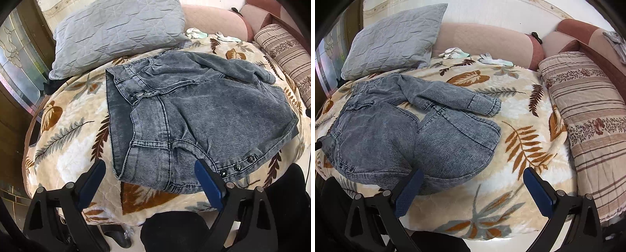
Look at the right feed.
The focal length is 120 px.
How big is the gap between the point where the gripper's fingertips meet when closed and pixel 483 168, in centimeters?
6.9

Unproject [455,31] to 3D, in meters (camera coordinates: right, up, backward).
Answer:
(-0.091, 0.549, -0.467)

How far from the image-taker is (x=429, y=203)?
0.17 meters

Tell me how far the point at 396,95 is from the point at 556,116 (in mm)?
499

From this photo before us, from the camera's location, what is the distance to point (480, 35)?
481mm

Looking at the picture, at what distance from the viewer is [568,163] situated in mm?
226

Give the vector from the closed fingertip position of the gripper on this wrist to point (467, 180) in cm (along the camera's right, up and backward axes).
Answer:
(-0.9, -3.9, -5.0)

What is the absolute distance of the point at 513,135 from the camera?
26.9 cm

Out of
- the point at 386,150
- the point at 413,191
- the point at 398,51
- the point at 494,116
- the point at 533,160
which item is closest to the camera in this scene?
the point at 413,191

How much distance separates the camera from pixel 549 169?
21.9 centimetres

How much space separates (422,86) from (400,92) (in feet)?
0.30

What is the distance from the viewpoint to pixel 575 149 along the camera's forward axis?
224 millimetres

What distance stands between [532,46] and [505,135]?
61.5 centimetres

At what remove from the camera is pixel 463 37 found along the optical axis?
48.7 centimetres

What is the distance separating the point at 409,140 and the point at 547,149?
0.30m

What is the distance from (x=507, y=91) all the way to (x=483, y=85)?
82 millimetres

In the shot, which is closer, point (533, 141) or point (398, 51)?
point (533, 141)

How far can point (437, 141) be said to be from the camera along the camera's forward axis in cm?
21.6

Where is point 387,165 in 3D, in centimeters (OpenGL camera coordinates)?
(-14.5, -5.5, -16.1)

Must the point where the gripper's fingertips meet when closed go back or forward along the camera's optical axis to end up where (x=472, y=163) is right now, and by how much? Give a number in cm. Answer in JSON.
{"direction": "forward", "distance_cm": 6.8}

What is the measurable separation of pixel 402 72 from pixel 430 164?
0.45m

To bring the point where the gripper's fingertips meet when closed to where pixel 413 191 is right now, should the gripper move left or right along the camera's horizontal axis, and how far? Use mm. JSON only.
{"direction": "left", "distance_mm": 50}

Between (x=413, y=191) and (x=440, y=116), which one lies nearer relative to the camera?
(x=413, y=191)

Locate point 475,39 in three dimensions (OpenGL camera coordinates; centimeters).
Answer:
(1.7, 49.2, -49.2)

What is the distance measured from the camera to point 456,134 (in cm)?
23.9

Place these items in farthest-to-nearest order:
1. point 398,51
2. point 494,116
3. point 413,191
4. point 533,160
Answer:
point 398,51, point 494,116, point 533,160, point 413,191

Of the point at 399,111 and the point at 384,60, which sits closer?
the point at 399,111
